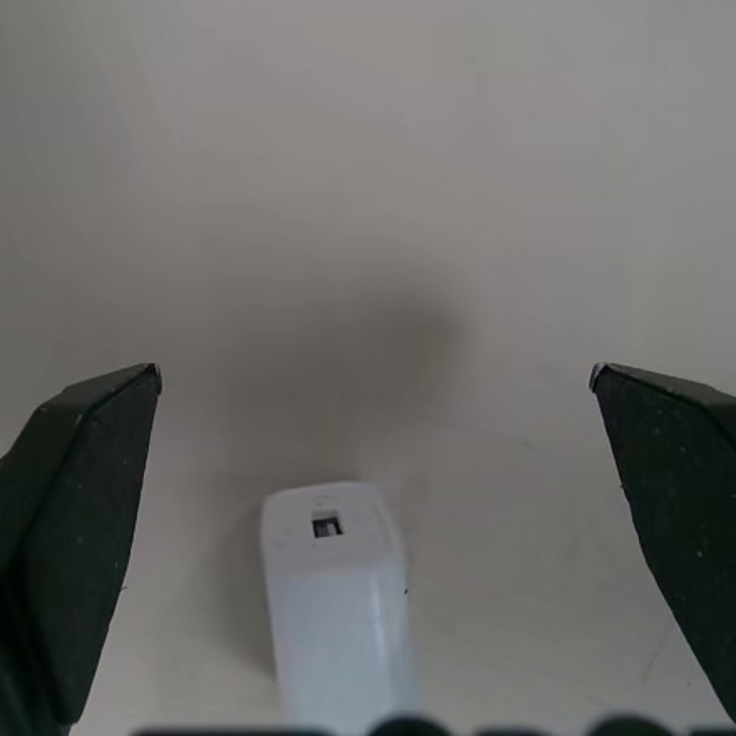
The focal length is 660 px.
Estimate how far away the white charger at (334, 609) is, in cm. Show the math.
Actual size ≈ 2.3 cm
Opposite edges: (270, 617), (406, 602)
Size in the image = √((406 - 270)² + (617 - 602)²) = 137 px
Depth = focal length × actual size / size in the image = 660 × 2.3 / 137 = 11.1 cm
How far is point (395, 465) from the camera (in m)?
0.134
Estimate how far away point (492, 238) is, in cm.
13.0
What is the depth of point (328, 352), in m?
0.130
